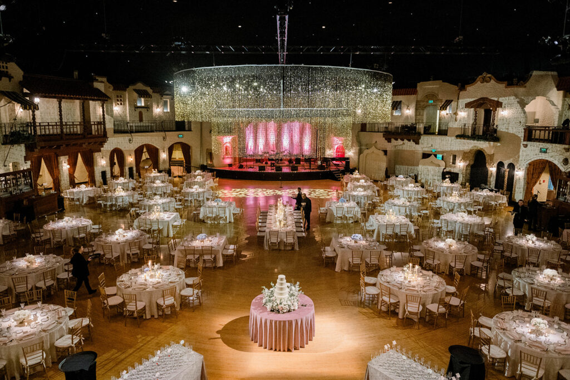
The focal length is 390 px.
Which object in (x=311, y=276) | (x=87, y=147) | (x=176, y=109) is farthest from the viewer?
(x=87, y=147)

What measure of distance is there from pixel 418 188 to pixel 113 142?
55.9ft

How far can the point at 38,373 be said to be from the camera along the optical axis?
6.04 meters

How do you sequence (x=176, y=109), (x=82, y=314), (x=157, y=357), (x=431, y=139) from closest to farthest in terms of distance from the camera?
1. (x=157, y=357)
2. (x=82, y=314)
3. (x=176, y=109)
4. (x=431, y=139)

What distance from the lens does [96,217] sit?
15.5 m

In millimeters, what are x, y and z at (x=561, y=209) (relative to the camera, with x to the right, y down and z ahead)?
(9657, 690, 13672)

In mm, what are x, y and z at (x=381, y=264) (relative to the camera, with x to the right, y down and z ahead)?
(2458, 1916, 10016)

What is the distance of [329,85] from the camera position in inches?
526

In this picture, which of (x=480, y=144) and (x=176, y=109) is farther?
(x=480, y=144)

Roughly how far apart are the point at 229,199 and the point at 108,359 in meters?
12.7

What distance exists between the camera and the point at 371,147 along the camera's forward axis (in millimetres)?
26578

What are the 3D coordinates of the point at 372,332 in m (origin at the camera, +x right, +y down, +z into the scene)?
(1.62, 2.63, 7.24)

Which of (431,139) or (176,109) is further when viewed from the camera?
(431,139)

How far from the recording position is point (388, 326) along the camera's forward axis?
746cm

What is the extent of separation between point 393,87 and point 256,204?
47.5 ft

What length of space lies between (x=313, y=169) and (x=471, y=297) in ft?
58.3

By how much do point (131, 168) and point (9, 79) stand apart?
9426mm

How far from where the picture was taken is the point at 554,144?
15.5m

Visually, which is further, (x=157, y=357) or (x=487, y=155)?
(x=487, y=155)

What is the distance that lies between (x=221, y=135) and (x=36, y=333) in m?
21.9

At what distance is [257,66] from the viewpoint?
12086 millimetres

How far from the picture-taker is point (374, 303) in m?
8.35

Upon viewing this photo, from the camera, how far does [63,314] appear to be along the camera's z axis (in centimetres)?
666
